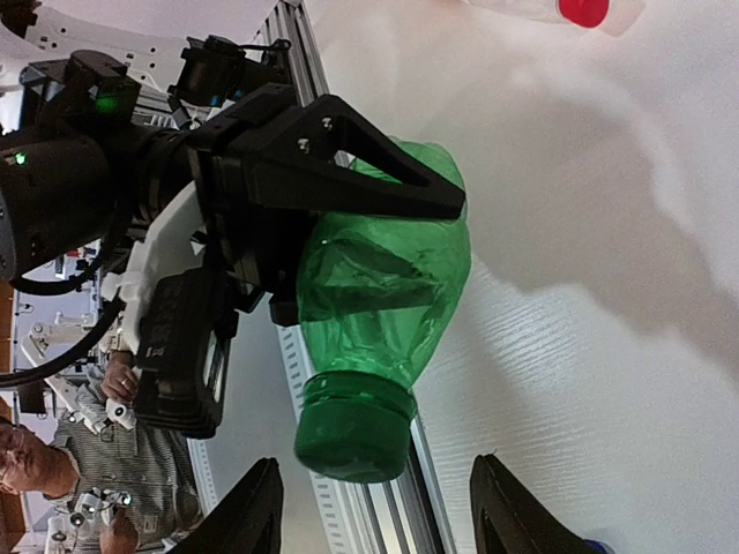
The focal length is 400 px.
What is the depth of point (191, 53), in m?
0.367
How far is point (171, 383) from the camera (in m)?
0.097
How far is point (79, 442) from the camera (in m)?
0.876
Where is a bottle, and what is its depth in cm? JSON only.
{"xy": [381, 279], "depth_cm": 12.6}
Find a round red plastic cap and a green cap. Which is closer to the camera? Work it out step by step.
Round red plastic cap: at (589, 16), depth ≈ 17.4 cm
Green cap: at (352, 439), depth ≈ 8.8 cm
Comparison: 8.8 < 17.4
Closer to the camera: green cap
